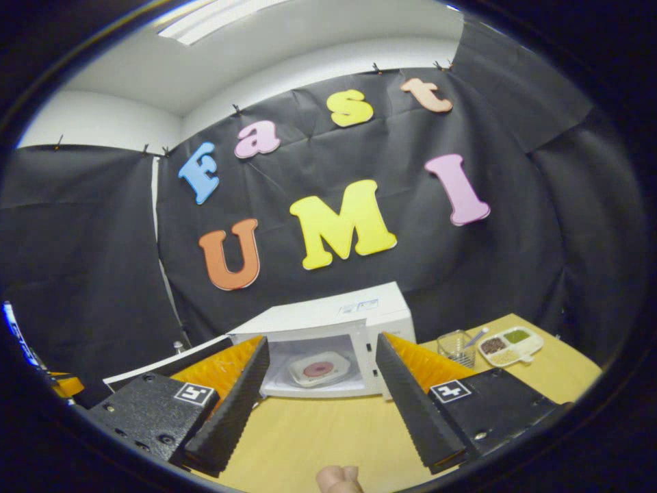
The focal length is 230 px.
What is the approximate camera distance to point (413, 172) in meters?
0.649

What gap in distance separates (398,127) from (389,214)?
37.9 cm

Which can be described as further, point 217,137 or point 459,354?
point 217,137

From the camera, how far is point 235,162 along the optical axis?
2.795ft

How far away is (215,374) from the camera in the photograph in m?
0.079

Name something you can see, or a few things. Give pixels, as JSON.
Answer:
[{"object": "open oven", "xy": [328, 342]}, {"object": "tray", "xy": [510, 346]}, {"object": "glass cup", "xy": [457, 348]}]

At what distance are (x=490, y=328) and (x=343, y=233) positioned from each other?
2.000 feet

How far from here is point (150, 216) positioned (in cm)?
91.8

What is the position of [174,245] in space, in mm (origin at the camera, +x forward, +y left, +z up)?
(887, 765, 11)

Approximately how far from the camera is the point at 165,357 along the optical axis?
2.418ft

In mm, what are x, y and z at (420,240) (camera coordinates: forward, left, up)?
(650, -295, 22)

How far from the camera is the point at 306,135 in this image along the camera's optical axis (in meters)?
0.769

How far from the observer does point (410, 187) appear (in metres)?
0.656

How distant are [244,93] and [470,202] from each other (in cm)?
147.8

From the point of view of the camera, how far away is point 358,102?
684mm

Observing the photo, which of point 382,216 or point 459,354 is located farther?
point 382,216

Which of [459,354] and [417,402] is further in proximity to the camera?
[459,354]

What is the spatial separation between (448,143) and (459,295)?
23.37 inches
